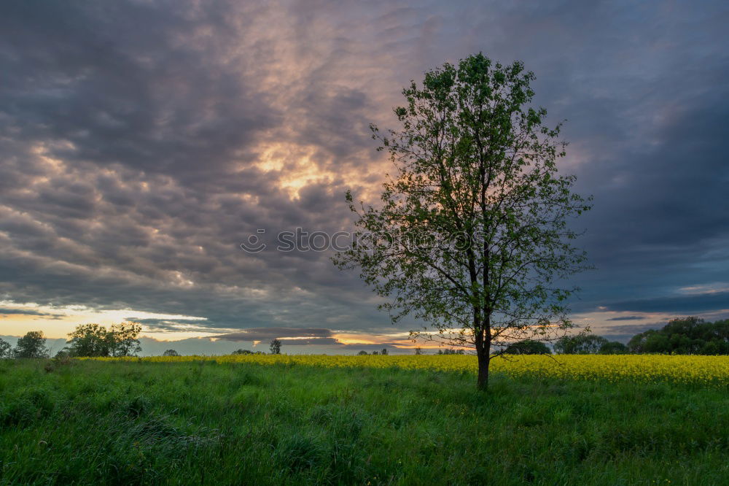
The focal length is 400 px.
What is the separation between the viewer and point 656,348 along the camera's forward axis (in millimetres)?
77938

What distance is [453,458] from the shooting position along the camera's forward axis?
7.51m

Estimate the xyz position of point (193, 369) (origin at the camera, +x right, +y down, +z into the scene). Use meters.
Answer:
(-8.07, 5.97, 19.12)

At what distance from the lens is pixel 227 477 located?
561cm

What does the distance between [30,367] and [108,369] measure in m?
3.04

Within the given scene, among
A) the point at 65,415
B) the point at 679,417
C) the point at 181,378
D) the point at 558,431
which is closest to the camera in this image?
the point at 65,415

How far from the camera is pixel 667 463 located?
8250mm

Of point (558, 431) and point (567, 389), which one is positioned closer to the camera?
point (558, 431)

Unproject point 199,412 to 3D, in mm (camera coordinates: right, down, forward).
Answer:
(-4018, 4124, 9852)

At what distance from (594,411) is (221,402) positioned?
11.4 m

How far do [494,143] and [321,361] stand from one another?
77.2 ft

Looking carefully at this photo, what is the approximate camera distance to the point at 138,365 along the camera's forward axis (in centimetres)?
2603

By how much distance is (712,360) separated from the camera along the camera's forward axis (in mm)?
31141

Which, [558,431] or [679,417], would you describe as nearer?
[558,431]

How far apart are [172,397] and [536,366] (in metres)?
20.9

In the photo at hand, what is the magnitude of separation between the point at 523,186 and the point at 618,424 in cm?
805

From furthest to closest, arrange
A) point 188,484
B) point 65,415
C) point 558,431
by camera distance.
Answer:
point 558,431 > point 65,415 > point 188,484

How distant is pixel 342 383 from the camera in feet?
50.9

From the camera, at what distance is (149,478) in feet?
18.0

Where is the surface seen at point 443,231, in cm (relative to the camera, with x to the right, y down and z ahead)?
(292, -42, 1492)

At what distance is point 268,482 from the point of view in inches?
226

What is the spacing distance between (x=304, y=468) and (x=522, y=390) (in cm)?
1139

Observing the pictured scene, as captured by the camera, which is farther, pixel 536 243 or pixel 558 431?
pixel 536 243
